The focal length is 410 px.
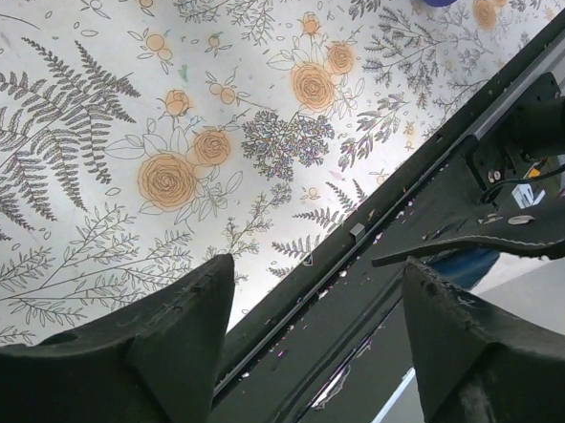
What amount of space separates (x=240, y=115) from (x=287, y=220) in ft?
0.30

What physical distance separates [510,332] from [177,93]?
281mm

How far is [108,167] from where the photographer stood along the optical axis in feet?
0.93

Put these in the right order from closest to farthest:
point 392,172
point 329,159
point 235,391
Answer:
point 235,391, point 329,159, point 392,172

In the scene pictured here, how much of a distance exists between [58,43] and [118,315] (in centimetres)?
24.8

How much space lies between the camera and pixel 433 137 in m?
0.41

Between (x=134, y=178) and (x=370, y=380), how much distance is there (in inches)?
10.07

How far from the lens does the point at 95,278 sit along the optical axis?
0.906ft

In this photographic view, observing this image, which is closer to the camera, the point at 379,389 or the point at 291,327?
the point at 291,327

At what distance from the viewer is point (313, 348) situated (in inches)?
13.31

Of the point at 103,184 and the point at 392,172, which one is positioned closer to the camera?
the point at 103,184

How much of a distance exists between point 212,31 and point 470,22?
0.30 meters

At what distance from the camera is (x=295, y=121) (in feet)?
1.13

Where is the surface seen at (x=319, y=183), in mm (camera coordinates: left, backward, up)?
(-33, -349, 24)

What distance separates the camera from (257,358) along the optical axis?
0.32 m

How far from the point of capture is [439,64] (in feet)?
1.37

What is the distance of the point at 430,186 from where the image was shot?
402mm

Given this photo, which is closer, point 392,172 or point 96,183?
point 96,183

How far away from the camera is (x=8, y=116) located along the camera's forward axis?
262mm

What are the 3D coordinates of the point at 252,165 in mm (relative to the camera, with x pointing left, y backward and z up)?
(22, -326, 36)

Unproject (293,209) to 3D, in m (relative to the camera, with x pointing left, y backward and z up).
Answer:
(-0.009, -0.338, 0.002)

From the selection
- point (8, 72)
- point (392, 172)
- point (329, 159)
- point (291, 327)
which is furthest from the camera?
point (392, 172)

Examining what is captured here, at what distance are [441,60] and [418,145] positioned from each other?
101 millimetres
